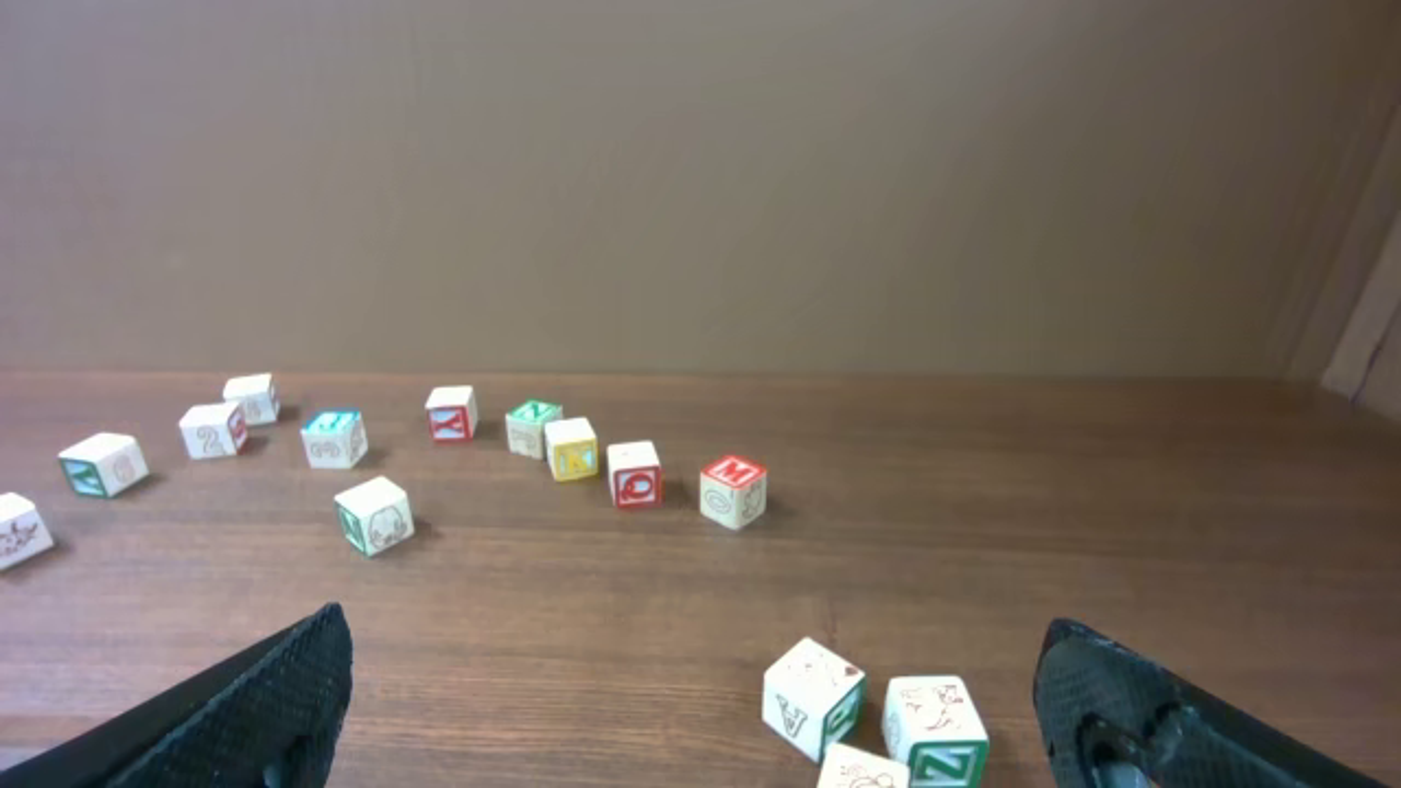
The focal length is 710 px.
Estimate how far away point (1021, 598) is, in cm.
37.7
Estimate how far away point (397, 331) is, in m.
0.632
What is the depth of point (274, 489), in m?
0.473
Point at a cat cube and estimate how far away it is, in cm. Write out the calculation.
Pixel: (815, 681)
Endpoints: (771, 665), (853, 727)
Span in the image = √((853 − 771)² + (727 − 665)²) = 103 px
True span ≈ 4.2 cm
Depth = focal length × true span / span in the image = 710 × 4.2 / 103 = 29.0 cm
